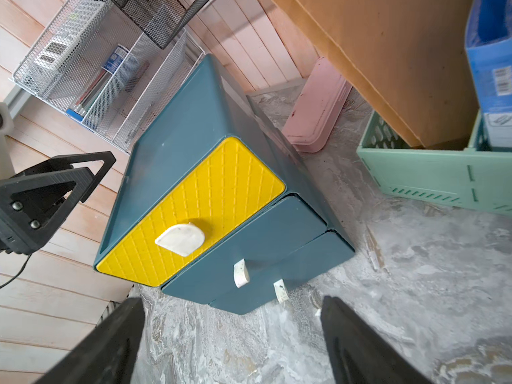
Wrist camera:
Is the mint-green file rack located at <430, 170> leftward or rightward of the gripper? right
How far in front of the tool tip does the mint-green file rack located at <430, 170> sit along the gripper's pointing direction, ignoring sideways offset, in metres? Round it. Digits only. 0.12
